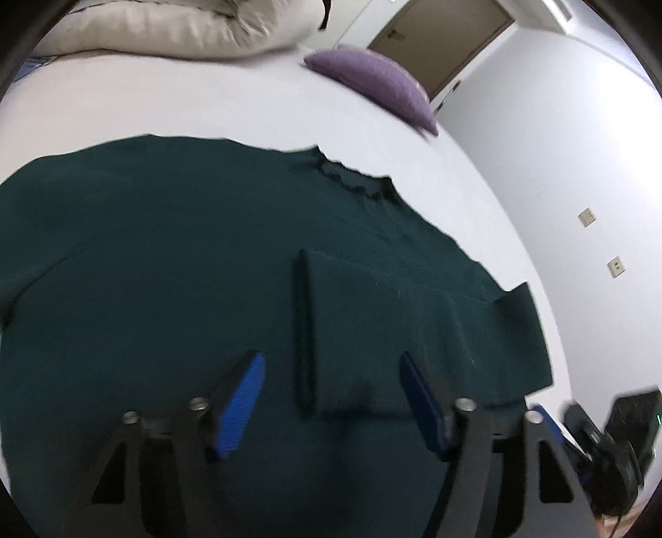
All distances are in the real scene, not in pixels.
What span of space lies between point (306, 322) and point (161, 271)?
8.6 centimetres

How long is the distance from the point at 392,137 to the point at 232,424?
53.2cm

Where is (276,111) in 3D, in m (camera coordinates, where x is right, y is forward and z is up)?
(-0.070, 0.271, 0.227)

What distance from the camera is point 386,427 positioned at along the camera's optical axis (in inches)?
5.32

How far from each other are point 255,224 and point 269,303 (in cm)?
5.6

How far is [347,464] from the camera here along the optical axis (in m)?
0.11

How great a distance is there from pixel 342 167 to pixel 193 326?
21.7 centimetres

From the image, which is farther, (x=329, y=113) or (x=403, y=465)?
(x=329, y=113)

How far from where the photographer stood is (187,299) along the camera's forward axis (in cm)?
11.5

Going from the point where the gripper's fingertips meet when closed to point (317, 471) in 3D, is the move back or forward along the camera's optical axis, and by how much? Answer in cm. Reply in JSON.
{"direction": "back", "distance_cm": 2.6}

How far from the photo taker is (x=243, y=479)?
86 millimetres

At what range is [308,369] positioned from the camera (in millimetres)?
131

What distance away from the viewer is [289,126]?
0.867 ft

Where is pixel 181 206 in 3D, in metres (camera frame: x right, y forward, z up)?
(-0.094, 0.136, 0.050)

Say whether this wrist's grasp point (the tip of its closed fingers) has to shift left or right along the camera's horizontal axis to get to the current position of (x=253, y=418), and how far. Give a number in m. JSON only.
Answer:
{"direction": "left", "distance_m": 0.036}

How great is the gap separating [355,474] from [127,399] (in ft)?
0.40

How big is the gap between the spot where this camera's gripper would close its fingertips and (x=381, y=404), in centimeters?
4.7

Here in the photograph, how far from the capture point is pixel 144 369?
0.289ft

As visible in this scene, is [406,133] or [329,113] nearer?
[329,113]

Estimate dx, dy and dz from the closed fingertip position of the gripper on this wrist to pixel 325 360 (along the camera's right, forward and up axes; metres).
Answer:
(-0.003, 0.001, -0.005)

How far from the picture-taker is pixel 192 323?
111mm

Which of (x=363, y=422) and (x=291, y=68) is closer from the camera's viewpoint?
(x=363, y=422)

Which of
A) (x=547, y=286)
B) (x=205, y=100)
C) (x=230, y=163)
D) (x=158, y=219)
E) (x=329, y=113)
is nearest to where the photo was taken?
(x=158, y=219)

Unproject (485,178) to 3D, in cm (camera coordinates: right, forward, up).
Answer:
(115.9, 152.5, 80.5)

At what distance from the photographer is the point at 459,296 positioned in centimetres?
24.0

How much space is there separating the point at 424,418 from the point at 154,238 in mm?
158

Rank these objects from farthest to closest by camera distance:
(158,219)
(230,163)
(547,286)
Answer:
(547,286) > (230,163) > (158,219)
